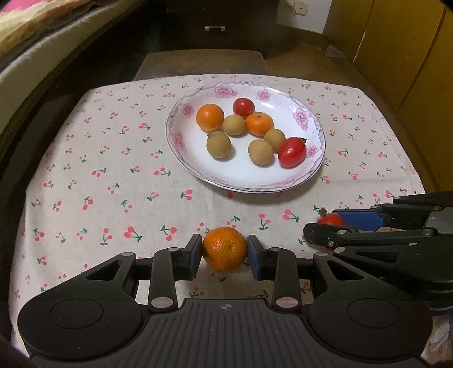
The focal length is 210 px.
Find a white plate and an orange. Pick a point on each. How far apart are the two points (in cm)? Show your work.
White plate: pixel (238, 174), depth ≈ 22.7 cm
Orange: pixel (224, 250), depth ≈ 14.0 cm
Gap across the image ≈ 6.0 cm
Depth gap = 22.7 − 14.0 = 8.7 cm
Total distance = √(gap across the image² + depth gap²) = √(6.0² + 8.7²) = 10.6 cm
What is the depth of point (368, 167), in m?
0.254
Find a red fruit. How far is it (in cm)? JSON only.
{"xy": [293, 150], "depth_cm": 21.7}
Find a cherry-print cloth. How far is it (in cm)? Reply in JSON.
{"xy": [109, 189], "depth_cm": 21.4}
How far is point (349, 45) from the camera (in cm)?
81.6
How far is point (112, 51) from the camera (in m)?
0.423
